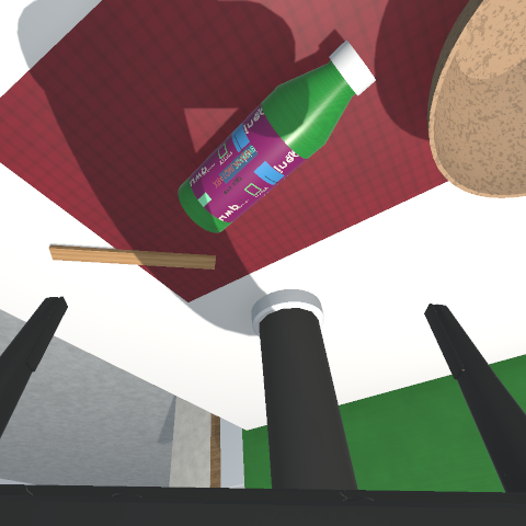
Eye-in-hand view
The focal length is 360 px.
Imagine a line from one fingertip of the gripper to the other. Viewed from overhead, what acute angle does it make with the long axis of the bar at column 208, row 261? 8 deg
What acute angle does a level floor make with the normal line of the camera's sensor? 43 deg
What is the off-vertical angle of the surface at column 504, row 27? 90 deg
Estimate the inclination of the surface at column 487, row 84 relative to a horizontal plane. 52 deg
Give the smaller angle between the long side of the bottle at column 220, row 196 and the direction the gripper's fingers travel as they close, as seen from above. 46 deg
